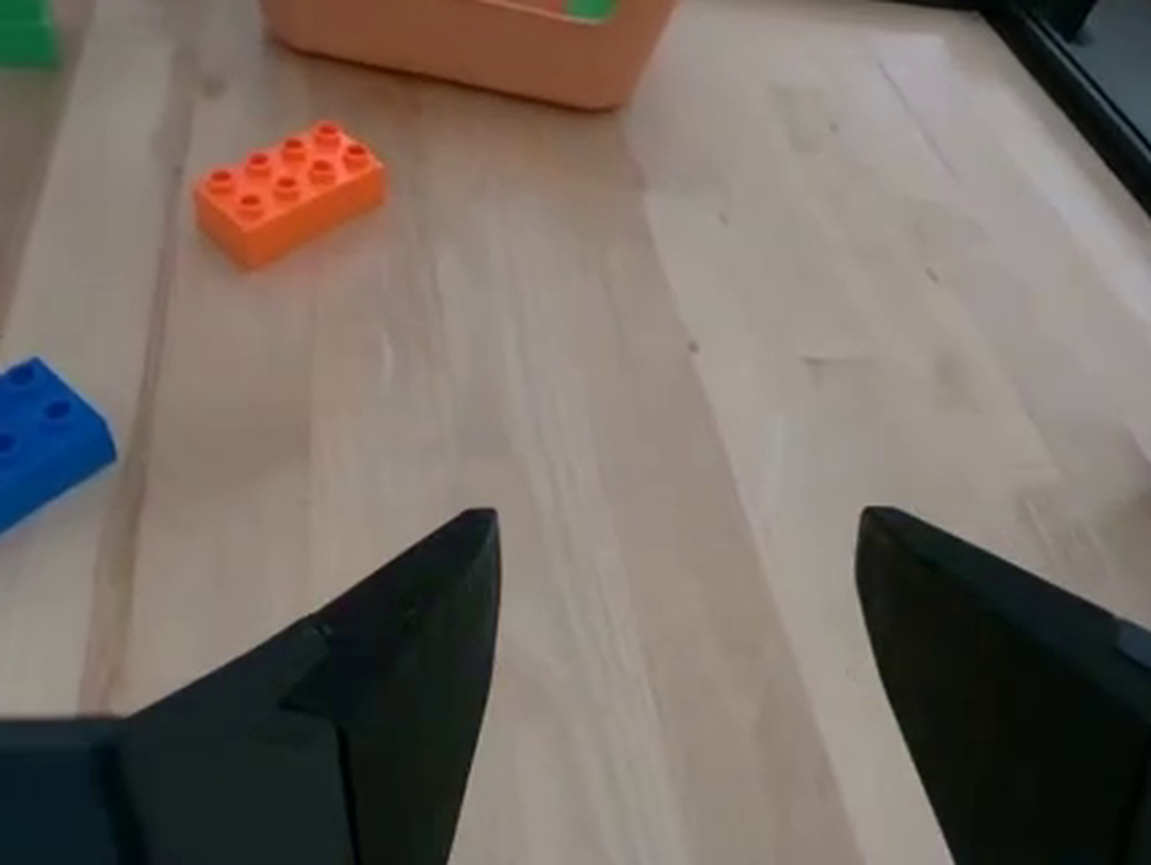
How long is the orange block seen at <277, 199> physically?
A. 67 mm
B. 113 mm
A
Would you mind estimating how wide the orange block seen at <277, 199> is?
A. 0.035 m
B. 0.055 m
A
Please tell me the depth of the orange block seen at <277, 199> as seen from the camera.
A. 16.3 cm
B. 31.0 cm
B
